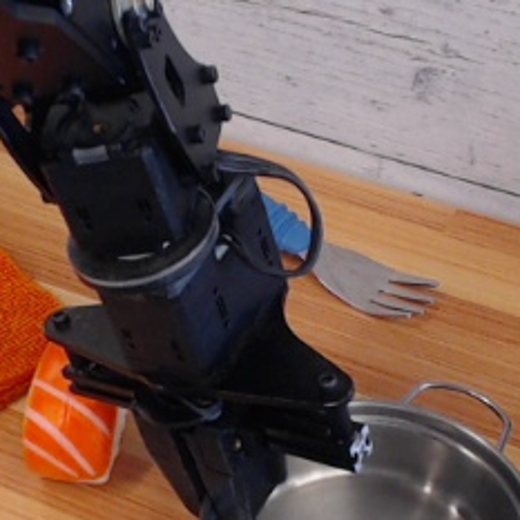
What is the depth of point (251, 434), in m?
0.382
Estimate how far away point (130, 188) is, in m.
0.329
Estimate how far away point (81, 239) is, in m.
0.342
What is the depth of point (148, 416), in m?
0.390
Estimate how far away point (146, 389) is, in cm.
39.5
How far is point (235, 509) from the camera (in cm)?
40.3
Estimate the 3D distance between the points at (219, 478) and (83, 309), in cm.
6.6
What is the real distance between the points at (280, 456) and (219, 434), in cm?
4.2
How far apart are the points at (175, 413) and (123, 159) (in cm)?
9.6
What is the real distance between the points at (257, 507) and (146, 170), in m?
0.121
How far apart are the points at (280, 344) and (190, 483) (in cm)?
6.0
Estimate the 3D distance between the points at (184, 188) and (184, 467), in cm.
9.6
